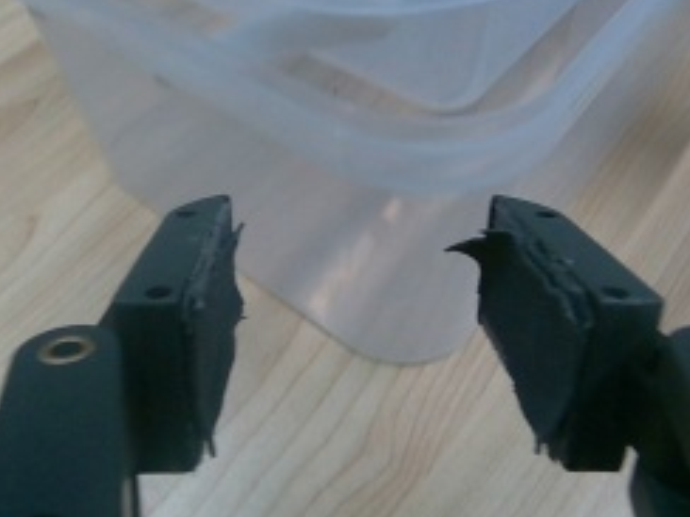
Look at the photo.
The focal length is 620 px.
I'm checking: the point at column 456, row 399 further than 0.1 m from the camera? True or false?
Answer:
True
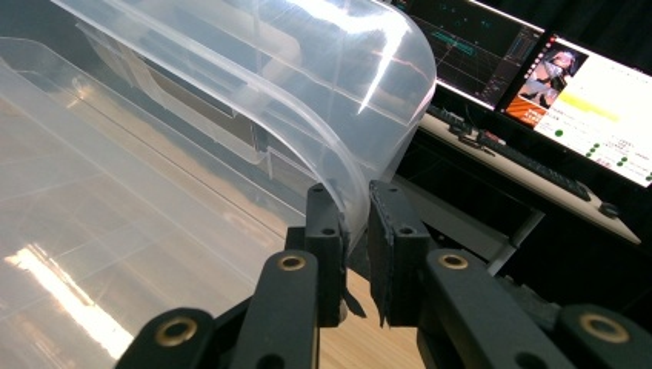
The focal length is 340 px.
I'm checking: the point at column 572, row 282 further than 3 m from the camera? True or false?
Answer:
False
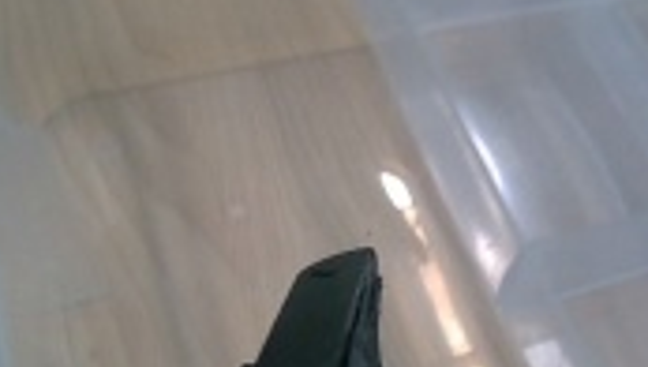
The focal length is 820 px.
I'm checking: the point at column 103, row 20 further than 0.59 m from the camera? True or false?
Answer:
False
